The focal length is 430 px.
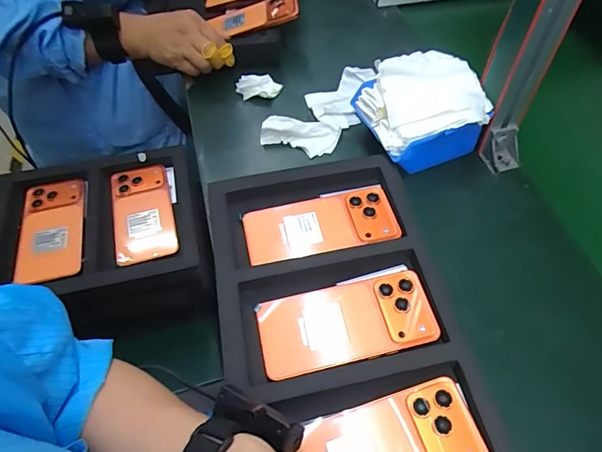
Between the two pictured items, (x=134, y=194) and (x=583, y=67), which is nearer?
(x=134, y=194)

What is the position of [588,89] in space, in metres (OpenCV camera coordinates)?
(0.709, -0.335, 1.039)

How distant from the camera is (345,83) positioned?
653mm

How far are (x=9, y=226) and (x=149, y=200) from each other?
18.8cm

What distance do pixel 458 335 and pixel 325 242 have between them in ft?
0.522

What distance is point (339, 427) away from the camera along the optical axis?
14.10 inches

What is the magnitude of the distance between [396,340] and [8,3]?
60.8 centimetres

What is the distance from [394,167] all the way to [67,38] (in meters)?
0.461

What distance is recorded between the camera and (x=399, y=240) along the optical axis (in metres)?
0.451

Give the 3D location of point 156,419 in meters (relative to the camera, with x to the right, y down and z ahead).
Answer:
(-0.102, 0.137, 0.314)

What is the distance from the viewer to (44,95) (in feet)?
2.445

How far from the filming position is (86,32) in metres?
0.594

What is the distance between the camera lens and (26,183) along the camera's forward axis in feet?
1.994

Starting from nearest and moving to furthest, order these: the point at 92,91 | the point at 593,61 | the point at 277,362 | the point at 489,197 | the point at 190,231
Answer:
the point at 277,362 < the point at 489,197 < the point at 190,231 < the point at 92,91 < the point at 593,61

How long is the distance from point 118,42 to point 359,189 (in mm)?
397

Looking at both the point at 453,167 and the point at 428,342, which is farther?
the point at 453,167

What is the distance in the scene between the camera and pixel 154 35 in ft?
2.035

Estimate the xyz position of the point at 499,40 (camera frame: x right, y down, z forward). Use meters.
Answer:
(0.219, -0.204, 0.468)

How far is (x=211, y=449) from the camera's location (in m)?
0.280

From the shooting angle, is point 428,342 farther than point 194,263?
No

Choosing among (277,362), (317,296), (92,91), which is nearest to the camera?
(277,362)

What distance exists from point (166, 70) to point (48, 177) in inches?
8.81

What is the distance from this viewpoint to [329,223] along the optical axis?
48.0 centimetres
